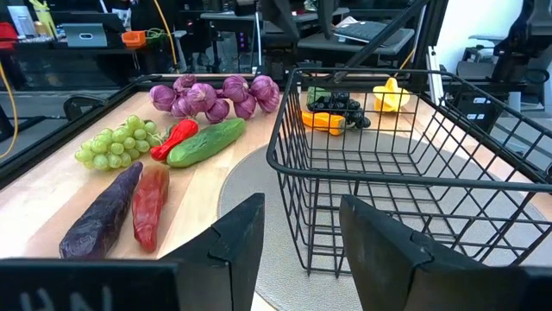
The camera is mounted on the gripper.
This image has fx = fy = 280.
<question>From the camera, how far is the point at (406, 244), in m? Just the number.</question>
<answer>0.065</answer>
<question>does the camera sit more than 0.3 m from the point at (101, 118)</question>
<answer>Yep</answer>
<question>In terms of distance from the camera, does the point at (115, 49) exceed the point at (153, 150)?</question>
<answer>Yep</answer>
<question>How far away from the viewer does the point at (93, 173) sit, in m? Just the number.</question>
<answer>0.415</answer>
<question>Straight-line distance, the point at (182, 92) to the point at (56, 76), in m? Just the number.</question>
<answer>3.264</answer>
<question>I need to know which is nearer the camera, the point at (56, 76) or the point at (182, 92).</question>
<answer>point at (182, 92)</answer>
